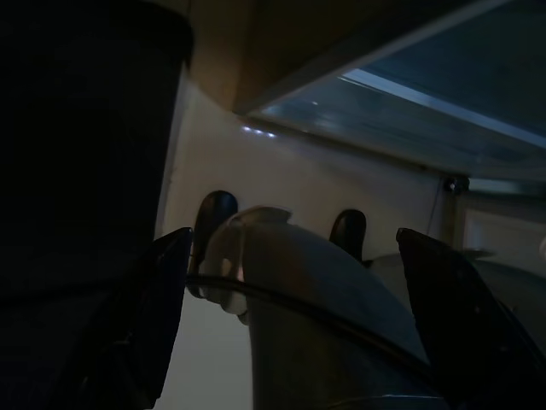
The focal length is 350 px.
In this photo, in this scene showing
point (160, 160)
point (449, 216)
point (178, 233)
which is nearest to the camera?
point (178, 233)

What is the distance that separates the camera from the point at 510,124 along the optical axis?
16.78 inches

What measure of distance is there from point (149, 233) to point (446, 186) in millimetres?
635

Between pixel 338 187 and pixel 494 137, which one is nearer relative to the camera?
pixel 494 137

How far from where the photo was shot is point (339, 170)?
0.703 m

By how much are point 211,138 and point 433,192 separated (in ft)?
1.658

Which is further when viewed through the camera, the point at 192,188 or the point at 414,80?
the point at 192,188

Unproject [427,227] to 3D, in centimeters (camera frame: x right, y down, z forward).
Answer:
(34.6, 5.3, 79.0)

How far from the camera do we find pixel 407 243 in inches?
4.23

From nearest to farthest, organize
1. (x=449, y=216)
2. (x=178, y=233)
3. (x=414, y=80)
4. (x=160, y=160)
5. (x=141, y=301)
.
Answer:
(x=141, y=301) → (x=178, y=233) → (x=414, y=80) → (x=160, y=160) → (x=449, y=216)

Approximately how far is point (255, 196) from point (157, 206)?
180 millimetres

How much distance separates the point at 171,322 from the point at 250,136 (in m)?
0.577

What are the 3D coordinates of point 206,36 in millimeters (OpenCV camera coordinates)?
(-122, -294, 606)

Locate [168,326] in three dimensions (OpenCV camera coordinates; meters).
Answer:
(-0.028, 0.032, 0.090)

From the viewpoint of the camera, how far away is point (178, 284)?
3.95 inches

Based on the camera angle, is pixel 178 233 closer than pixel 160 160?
Yes

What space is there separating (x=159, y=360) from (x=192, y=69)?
1.985 ft

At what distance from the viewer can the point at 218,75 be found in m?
0.621

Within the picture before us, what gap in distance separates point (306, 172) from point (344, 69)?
1.600 ft

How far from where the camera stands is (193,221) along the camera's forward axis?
644 millimetres

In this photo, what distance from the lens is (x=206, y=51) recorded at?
61.0cm

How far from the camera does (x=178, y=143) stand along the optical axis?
62.0 cm

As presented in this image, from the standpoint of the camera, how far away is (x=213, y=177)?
0.641 meters
